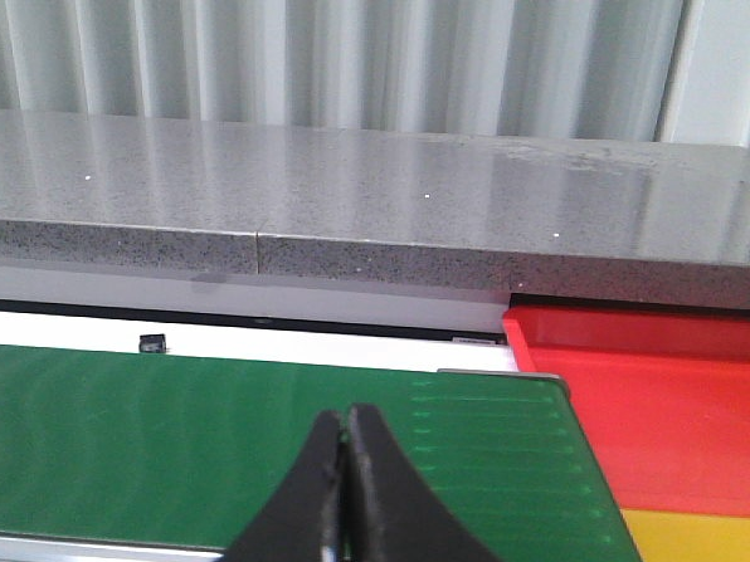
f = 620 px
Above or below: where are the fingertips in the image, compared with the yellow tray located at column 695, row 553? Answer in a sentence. The fingertips appear above the yellow tray located at column 695, row 553 in the image.
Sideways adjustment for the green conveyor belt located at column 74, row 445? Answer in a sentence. Lining my fingers up with the green conveyor belt located at column 74, row 445 takes a sideways move of 13.8 cm to the left.
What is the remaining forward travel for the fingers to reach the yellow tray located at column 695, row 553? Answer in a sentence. Only counting the approach direction, the yellow tray located at column 695, row 553 is forward of the fingertip plane by 16.6 cm.
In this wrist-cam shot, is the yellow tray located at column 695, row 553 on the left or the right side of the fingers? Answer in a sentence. In this image, the yellow tray located at column 695, row 553 sits on the gripper's right.
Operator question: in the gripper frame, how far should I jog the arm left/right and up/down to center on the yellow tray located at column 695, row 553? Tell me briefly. You'd move 18.4 cm to the right and 18.0 cm down.
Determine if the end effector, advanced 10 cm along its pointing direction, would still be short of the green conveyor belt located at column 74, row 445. yes
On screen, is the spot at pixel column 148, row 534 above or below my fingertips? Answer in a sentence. In the shot, the spot at pixel column 148, row 534 is below the fingertips.
